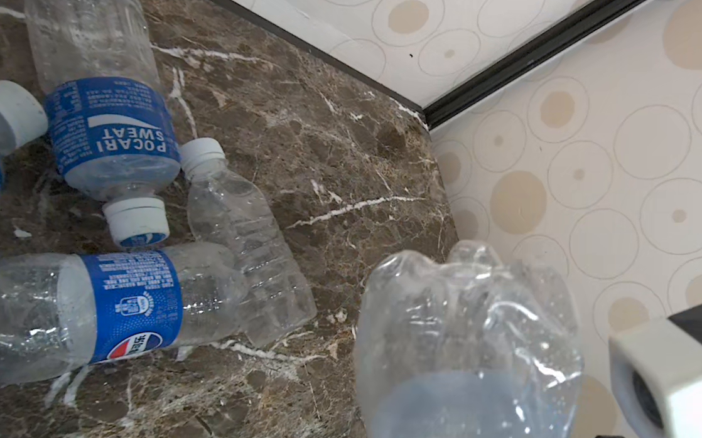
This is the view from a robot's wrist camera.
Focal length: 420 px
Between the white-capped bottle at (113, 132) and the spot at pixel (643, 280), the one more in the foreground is the white-capped bottle at (113, 132).
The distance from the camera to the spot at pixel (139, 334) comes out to 0.264 meters.
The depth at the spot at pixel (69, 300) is 0.244 meters.
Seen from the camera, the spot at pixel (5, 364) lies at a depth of 0.234 meters.
